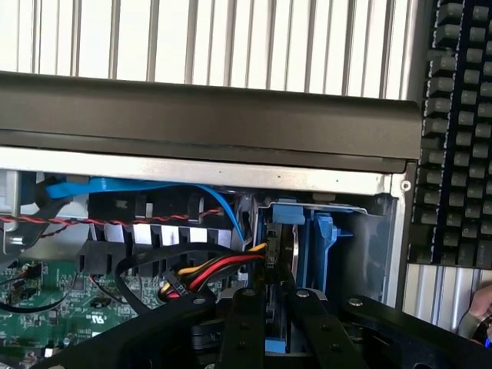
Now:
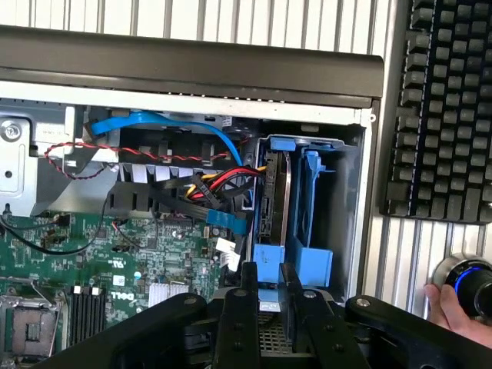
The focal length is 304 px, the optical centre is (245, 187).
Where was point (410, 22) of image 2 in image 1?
[432, 40]
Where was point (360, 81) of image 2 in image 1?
[390, 139]
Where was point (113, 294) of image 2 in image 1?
hidden
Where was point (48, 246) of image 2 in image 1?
[16, 301]
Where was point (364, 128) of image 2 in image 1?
[396, 198]
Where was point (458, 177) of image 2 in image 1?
[489, 220]
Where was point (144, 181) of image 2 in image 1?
[121, 240]
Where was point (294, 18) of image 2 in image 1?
[298, 35]
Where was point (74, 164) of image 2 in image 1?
[20, 241]
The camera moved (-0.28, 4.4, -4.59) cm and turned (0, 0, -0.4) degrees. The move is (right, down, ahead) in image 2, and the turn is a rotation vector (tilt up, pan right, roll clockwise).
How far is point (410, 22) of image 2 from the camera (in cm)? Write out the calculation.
Match in image 1: (432, 40)
Lens distortion: small
Corrected for the turn = (432, 40) rotated by (0, 0, 0.4) degrees = (433, 41)
Shift in x = 433 − 410 = 23 px
Pixels from centre = 433 − 245 = 188 px
Depth = (focal length × move right − pixels from centre × move ahead) ÷ shift = (304 × (-0.28) − 188 × (-4.59)) ÷ 23 = (-85.12 − (-862.92)) ÷ 23 = 777.8 ÷ 23 = 33.8 cm
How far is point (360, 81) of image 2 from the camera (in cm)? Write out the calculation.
Match in image 1: (390, 139)
Lens distortion: small
Corrected for the turn = (390, 139) rotated by (0, 0, 0.4) degrees = (390, 140)
Shift in y = 140 − 81 = 59 px
Pixels from centre = 140 − 187 = -47 px
Depth = (focal length × move down − pixels from centre × move ahead) ÷ shift = (304 × 4.4 − (-47) × (-4.59)) ÷ 59 = (1337.6 − 215.73) ÷ 59 = 1121.87 ÷ 59 = 19.0 cm
